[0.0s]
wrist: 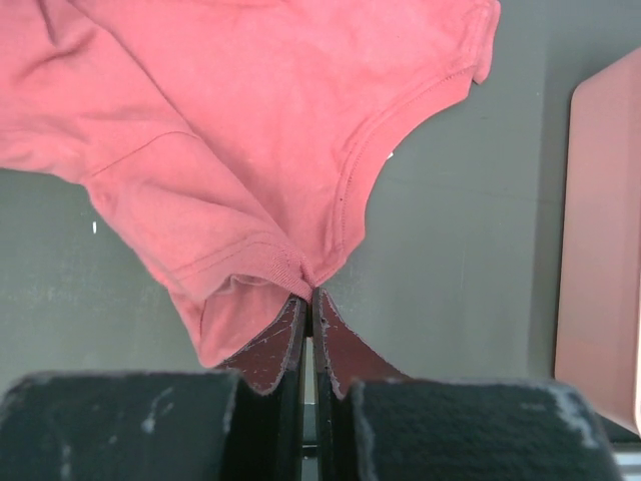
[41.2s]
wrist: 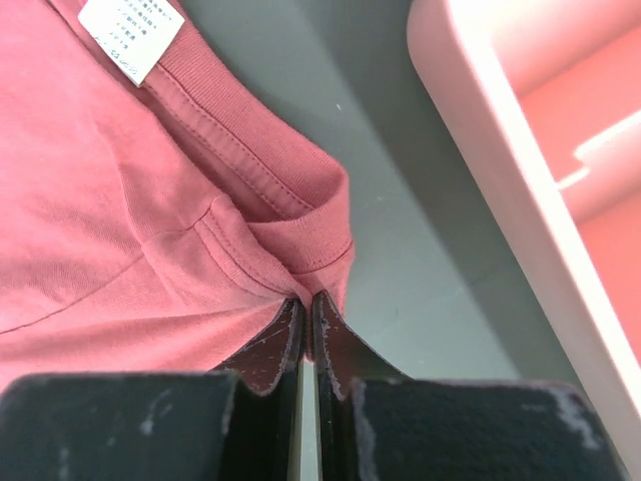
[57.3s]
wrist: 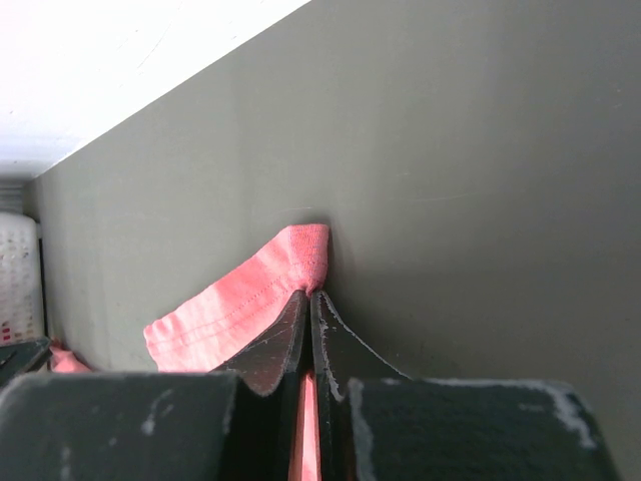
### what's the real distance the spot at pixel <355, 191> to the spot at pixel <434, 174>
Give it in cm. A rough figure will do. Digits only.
3

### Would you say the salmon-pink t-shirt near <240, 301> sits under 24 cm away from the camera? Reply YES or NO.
YES

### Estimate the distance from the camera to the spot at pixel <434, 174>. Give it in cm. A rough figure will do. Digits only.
11

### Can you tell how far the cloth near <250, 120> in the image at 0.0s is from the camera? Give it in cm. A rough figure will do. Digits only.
29

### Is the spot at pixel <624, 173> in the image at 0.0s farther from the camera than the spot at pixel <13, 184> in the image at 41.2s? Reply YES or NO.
YES

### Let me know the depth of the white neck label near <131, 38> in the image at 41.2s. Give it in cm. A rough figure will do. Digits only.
14

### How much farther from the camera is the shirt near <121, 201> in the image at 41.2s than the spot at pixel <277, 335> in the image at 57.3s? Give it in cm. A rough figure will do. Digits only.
6

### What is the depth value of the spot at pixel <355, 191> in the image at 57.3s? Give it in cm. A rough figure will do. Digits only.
13

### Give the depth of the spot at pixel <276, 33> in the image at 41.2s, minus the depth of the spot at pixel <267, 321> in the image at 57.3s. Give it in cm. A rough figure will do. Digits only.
-2

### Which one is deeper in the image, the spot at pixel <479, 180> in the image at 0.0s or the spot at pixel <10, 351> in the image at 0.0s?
spot at pixel <479, 180> in the image at 0.0s

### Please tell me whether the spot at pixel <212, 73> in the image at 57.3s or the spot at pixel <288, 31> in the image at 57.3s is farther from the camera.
spot at pixel <212, 73> in the image at 57.3s

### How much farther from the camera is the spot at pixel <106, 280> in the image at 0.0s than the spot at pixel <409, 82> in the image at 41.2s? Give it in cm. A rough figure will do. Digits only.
12

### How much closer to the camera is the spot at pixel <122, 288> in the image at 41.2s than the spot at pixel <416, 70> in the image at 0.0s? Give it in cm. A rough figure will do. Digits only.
16

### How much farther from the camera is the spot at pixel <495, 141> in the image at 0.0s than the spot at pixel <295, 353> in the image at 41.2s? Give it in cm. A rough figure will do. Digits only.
25

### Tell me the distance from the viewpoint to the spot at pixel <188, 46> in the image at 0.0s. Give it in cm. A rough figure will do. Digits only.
29

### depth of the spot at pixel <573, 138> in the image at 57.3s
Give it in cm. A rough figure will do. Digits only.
9

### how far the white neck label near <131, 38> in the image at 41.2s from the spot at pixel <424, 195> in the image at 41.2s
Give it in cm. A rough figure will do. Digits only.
12

